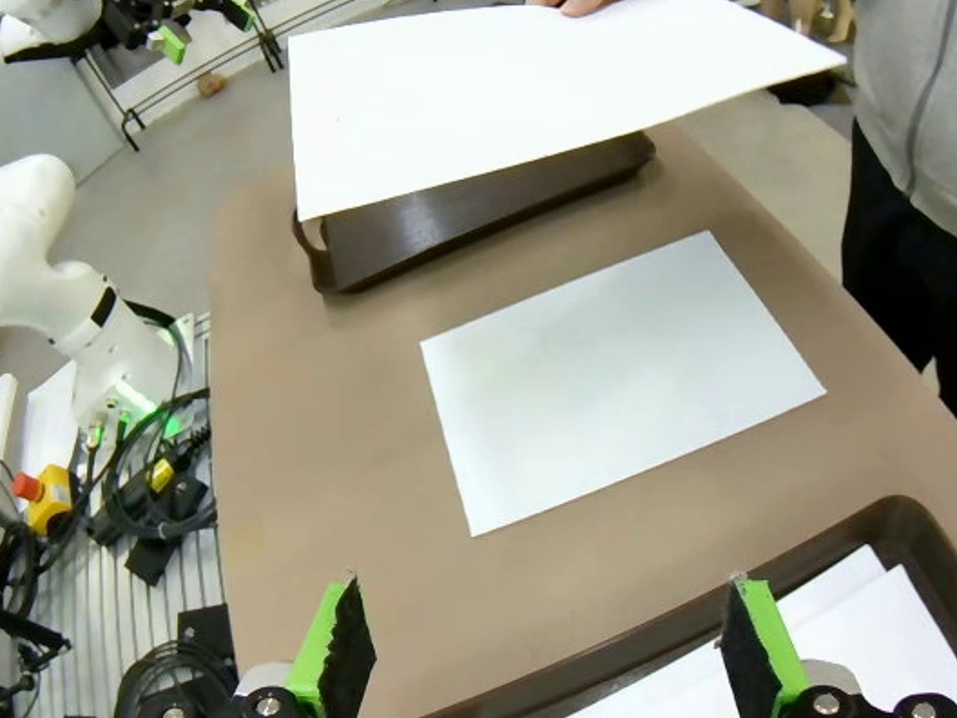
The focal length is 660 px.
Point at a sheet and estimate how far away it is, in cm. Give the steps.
Position in the image: (655, 356)
Edges: (446, 441), (767, 311)
Span in pixels = sqrt((767 - 446)**2 + (441 - 311)**2) = 346 px
True span ~ 29.5 cm
Depth = focal length * true span / span in pixels = 660 * 29.5 / 346 = 56.3 cm
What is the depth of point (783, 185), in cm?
186.6
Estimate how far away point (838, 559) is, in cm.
40.2
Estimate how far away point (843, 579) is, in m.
0.396
